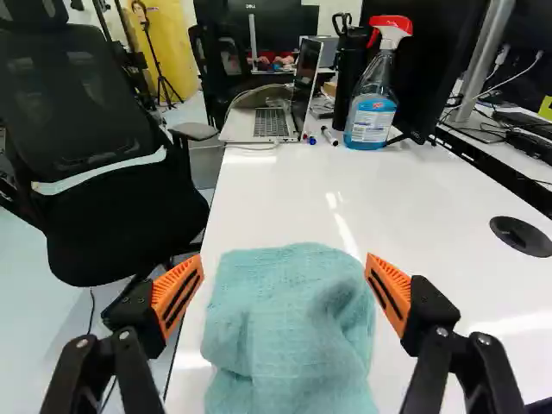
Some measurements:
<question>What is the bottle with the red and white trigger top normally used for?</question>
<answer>Spraying liquid, such as cleaner</answer>
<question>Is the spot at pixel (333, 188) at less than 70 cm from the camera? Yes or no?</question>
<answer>Yes.</answer>
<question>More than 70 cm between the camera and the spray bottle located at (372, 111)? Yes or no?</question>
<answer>No.</answer>
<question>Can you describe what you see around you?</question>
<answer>I'm in an office-like room, looking along a glossy white desk with a crumpled teal cloth between my two orange-tipped grippers. Further along the desk are cleaning and writing supplies, an open computer and some monitors. Black office chairs stand beside it, and there is a yellow area in the background.</answer>
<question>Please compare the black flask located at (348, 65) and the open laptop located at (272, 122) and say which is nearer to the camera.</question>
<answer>The black flask.</answer>
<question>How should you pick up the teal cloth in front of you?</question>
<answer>Pinch a raised fold of the fabric gently between the fingers and lift it slowly so it doesn't slip.</answer>
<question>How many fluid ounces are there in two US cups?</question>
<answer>16 fluid ounces</answer>
